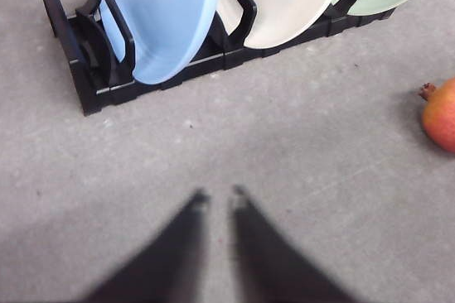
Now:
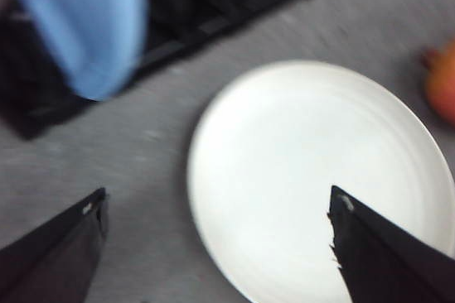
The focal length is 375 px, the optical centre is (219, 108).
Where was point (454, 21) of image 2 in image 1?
[450, 70]
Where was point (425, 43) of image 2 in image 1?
[425, 84]
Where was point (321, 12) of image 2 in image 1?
[339, 48]
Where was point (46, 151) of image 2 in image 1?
[100, 124]
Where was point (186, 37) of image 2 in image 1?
[227, 49]
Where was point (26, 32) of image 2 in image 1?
[98, 27]
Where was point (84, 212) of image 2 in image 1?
on the gripper
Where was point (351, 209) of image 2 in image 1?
on the gripper
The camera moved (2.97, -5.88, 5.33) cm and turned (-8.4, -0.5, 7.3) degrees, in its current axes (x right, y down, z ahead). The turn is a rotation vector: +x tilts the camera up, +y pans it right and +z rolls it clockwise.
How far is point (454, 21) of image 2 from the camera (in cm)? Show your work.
Match in image 1: (450, 70)
Lens distortion: small
With the camera's turn undone = (450, 70) rotated by (8.4, 0.5, -7.3) degrees = (452, -18)
Parallax in y = -18 - 21 = -39 px
Pixels from centre = -18 - 108 = -126 px
Depth = (focal length * move down - pixels from centre * move ahead) / parallax = (375 * (-5.88) - (-126) * 5.33) / (-39) = (-2205 - (-671.58)) / (-39) = -1533.42 / (-39) = 39.3 cm
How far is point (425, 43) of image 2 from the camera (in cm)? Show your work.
Match in image 1: (425, 84)
Lens distortion: small
With the camera's turn undone = (425, 84) rotated by (8.4, 0.5, -7.3) degrees = (426, 0)
Parallax in y = 0 - 43 = -43 px
Pixels from centre = 0 - 108 = -108 px
Depth = (focal length * move down - pixels from centre * move ahead) / parallax = (375 * (-5.88) - (-108) * 5.33) / (-43) = (-2205 - (-575.64)) / (-43) = -1629.36 / (-43) = 37.9 cm
